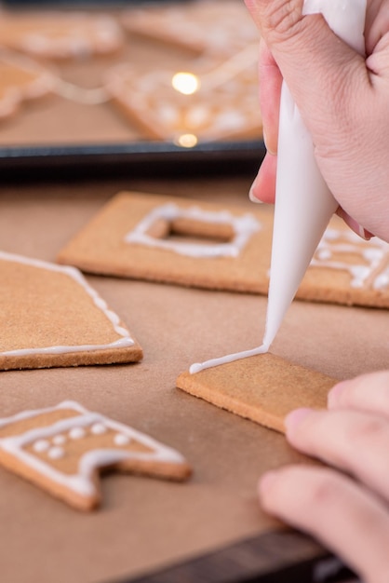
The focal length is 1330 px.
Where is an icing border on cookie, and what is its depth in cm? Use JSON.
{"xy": [195, 214], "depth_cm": 69.1}
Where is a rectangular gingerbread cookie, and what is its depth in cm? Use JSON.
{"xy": [260, 388], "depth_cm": 52.3}
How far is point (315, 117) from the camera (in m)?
0.517
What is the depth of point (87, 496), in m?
0.463
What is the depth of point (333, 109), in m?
0.512
